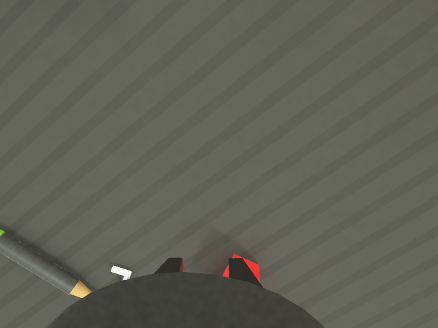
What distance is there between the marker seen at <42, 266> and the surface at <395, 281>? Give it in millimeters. 308 mm
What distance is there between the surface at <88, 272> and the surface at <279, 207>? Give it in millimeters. 185 mm
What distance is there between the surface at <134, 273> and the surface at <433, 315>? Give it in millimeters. 269 mm
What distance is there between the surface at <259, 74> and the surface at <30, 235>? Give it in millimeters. 245 mm
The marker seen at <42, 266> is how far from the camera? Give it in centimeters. 28.4 cm
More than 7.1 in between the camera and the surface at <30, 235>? yes
